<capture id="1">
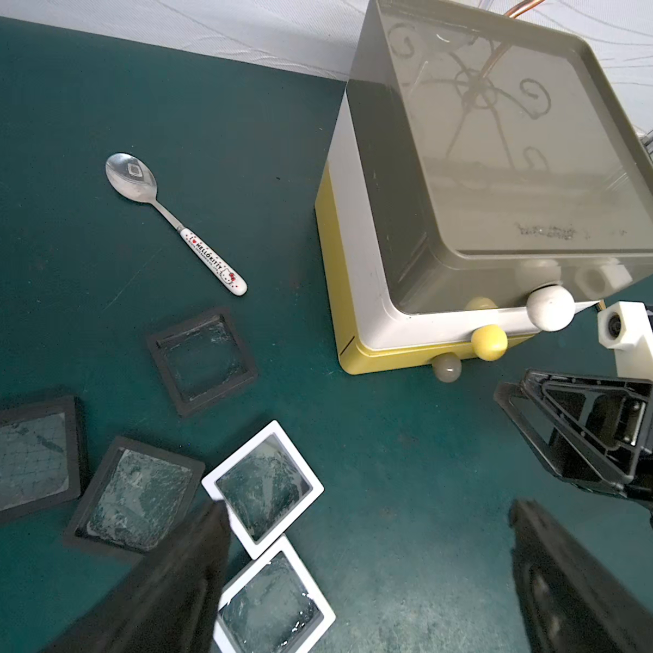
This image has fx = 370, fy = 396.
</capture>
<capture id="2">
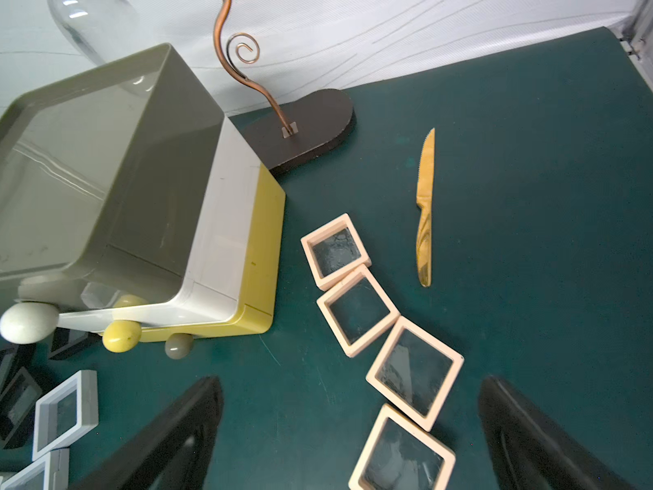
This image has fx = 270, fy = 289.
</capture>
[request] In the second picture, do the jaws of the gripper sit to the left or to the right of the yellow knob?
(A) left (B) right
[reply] (B) right
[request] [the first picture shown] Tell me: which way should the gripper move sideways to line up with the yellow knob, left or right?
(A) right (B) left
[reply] (A) right
